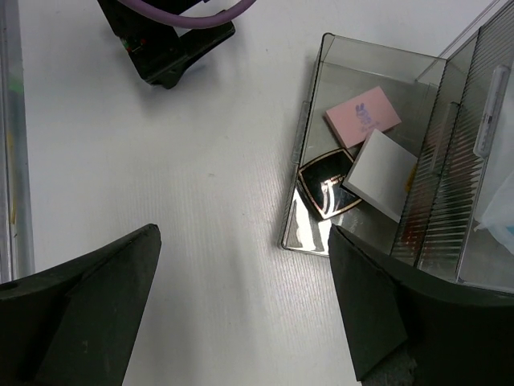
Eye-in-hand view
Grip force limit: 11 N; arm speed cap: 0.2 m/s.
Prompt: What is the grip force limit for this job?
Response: 11 N

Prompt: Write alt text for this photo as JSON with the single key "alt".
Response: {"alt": "Gripper view of a pale surface with a clear bin holding small boxes"}

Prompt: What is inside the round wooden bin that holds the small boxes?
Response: The bin is clear plastic and rectangular, not round wood.

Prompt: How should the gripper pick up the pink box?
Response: Grip it gently by its sides so the box isn't crushed, and lift it clear of the items next to it.

Prompt: does the point near x=353, y=71 fall within 69 cm of gripper tips
Yes or no?
Response: Yes

